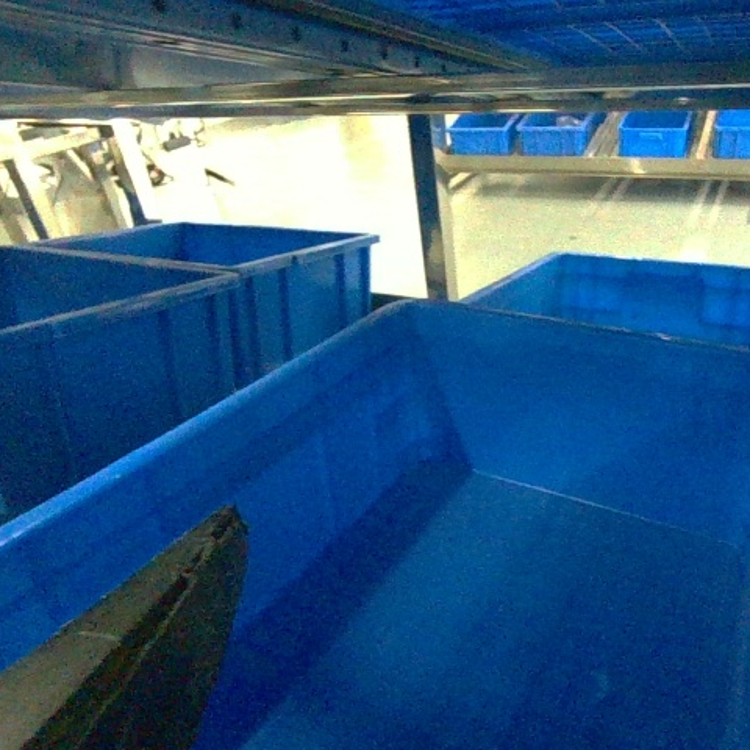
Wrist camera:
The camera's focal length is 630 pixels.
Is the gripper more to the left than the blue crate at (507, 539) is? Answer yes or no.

Yes.

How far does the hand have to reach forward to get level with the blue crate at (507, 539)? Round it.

30 centimeters.

